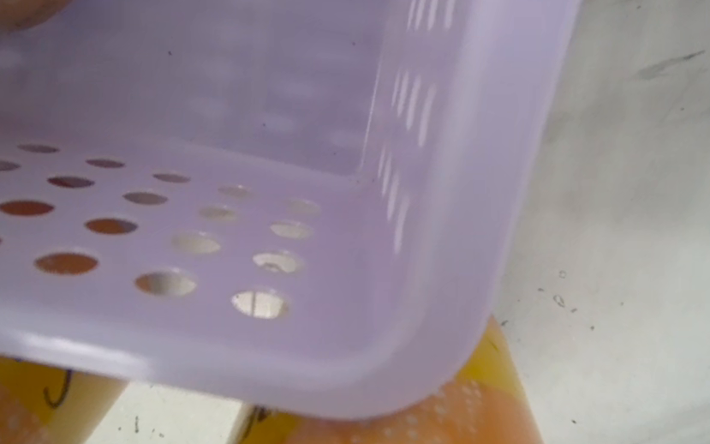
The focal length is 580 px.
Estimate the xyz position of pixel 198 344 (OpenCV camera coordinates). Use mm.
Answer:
(-21, 15, 78)

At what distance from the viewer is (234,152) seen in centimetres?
15.1

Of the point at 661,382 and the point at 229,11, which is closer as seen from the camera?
the point at 229,11

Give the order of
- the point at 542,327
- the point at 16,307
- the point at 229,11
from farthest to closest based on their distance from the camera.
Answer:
the point at 542,327 → the point at 229,11 → the point at 16,307

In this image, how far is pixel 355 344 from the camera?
0.080 metres

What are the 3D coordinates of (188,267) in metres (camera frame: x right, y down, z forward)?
(-0.027, 0.007, 0.095)

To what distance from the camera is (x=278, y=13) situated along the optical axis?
0.468ft

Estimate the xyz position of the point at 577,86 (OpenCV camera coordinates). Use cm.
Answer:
(5.7, -3.2, 14.5)

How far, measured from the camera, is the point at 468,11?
0.222 ft

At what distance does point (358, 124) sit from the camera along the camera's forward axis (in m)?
0.149

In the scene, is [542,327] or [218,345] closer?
[218,345]

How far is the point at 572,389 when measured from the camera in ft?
0.551

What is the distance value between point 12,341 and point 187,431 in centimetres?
11.0

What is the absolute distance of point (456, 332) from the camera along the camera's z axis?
2.91 inches

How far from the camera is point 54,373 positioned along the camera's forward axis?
0.108m

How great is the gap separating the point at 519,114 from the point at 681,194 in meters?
0.109

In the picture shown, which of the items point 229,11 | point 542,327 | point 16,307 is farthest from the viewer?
point 542,327

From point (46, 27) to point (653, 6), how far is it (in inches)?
5.83

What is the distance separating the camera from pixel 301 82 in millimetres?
146

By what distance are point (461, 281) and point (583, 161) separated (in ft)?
0.307

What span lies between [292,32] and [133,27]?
0.039 m

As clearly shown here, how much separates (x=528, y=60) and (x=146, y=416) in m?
0.156
